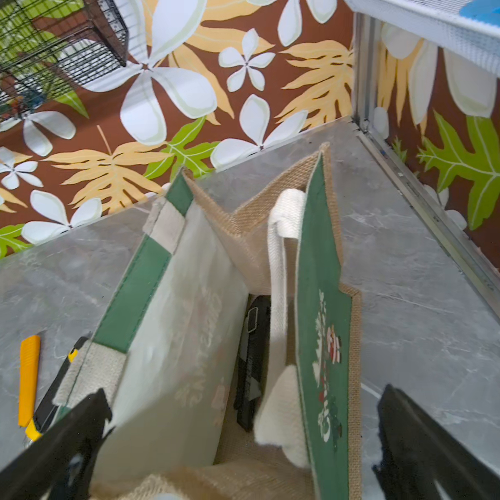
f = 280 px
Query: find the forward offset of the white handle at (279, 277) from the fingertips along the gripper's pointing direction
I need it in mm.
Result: Around 84 millimeters.
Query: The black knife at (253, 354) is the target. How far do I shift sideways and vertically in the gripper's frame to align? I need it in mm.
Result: 21 millimeters to the right, 190 millimeters down.
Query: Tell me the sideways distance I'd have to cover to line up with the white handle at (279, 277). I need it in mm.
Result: 26 millimeters to the right.
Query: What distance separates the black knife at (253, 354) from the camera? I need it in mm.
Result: Around 367 millimeters.
